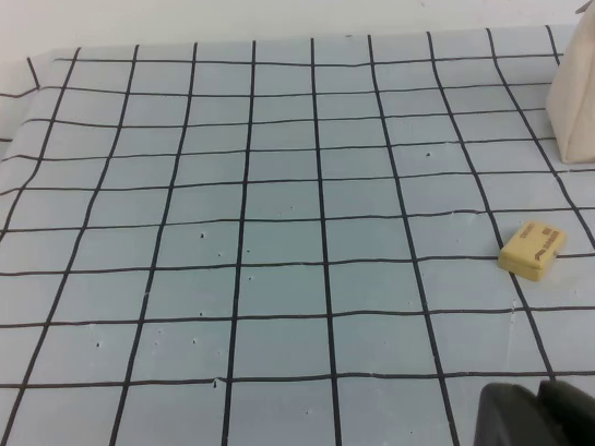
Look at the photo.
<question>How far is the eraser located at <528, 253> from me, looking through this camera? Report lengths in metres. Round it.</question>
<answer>Somewhere near 0.35 metres.</answer>
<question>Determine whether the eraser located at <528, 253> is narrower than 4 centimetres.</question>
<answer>Yes.</answer>
